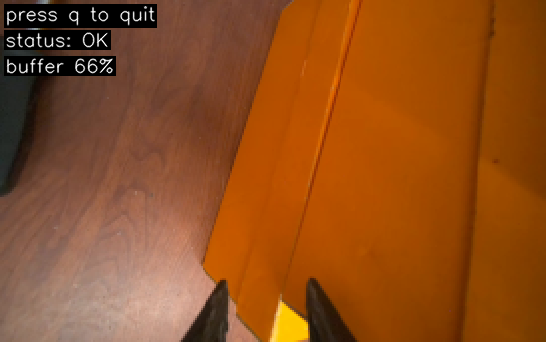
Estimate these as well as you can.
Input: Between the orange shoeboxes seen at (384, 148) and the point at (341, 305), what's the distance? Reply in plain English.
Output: The actual distance between the orange shoeboxes seen at (384, 148) and the point at (341, 305) is close to 0.08 meters.
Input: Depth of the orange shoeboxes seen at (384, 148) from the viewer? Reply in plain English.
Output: The depth of the orange shoeboxes seen at (384, 148) is 0.10 meters.
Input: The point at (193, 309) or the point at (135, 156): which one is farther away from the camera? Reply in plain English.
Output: Out of the point at (193, 309) and the point at (135, 156), the one further from the camera is the point at (193, 309).
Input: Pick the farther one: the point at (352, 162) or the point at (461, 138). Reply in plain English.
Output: Between the point at (352, 162) and the point at (461, 138), the one lying at greater depth is the point at (352, 162).
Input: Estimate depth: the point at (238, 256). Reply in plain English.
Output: Seen from the camera, the point at (238, 256) lies at a depth of 0.16 meters.
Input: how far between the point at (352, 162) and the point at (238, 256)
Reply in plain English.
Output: As the crow flies, the point at (352, 162) to the point at (238, 256) is 0.12 meters.
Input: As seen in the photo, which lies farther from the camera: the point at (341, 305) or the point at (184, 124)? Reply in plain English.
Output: Of the two, the point at (341, 305) and the point at (184, 124), the farther is the point at (184, 124).
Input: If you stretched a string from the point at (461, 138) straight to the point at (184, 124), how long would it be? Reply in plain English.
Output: The point at (461, 138) and the point at (184, 124) sit about 0.20 meters from each other.
